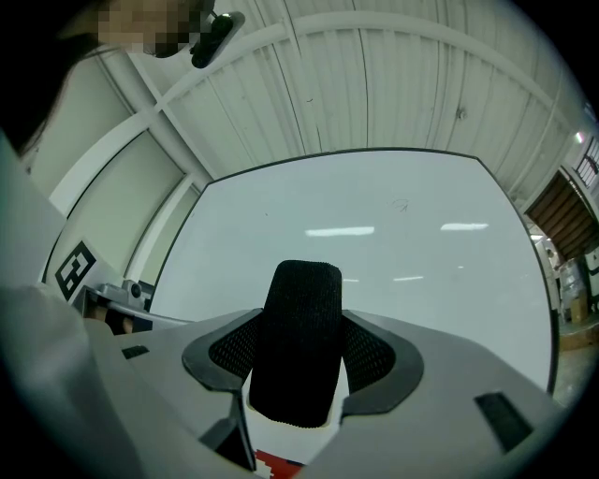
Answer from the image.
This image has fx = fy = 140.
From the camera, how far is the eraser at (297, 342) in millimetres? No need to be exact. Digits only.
81
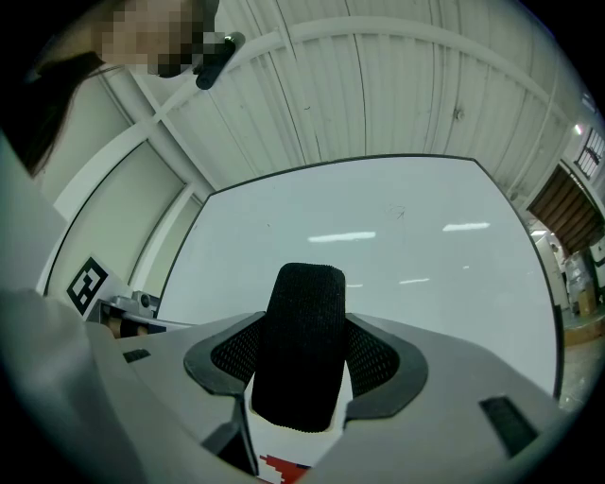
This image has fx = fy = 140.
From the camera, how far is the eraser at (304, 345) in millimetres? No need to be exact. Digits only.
81
